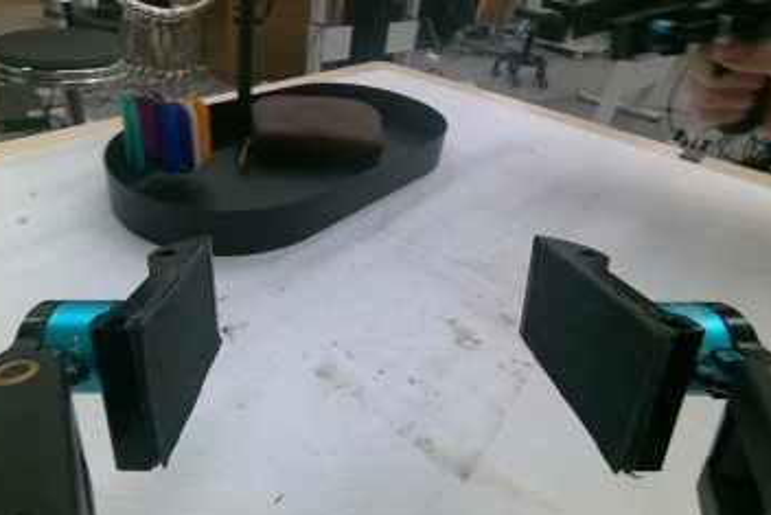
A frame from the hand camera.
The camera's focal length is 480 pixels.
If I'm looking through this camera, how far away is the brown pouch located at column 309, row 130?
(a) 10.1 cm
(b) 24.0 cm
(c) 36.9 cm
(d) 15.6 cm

c

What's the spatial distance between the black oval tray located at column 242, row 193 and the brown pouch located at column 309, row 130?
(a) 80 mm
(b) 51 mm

a

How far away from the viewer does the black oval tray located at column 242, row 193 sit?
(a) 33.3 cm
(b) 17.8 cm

a

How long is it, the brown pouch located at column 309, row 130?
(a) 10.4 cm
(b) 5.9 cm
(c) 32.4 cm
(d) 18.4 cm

a

